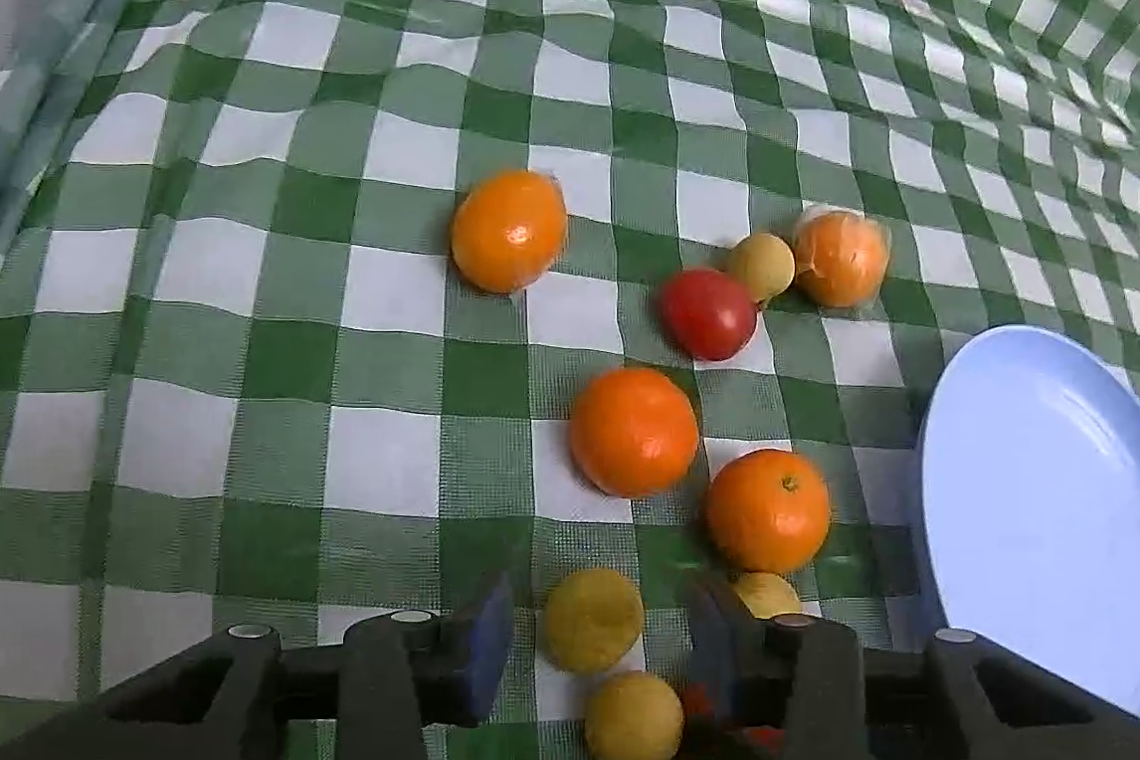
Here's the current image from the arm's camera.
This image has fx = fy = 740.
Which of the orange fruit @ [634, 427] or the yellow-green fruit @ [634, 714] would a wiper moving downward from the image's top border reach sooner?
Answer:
the orange fruit
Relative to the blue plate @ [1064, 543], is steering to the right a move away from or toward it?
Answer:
toward
